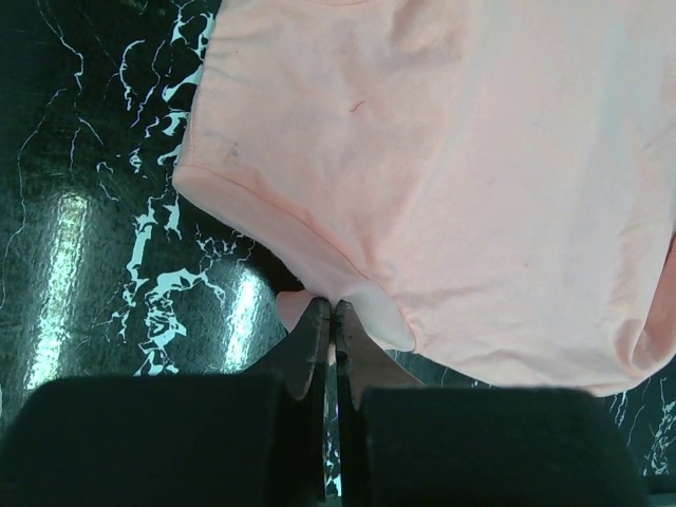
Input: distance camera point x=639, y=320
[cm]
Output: Approximately 42.0 centimetres.
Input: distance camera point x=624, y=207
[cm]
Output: Depth: 41.2 centimetres.
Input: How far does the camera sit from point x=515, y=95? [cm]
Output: That's 34.3 centimetres.
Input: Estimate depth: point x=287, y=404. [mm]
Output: It's 43 millimetres away.
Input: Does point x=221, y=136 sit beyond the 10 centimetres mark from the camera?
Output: yes
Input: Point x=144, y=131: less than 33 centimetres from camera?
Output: yes
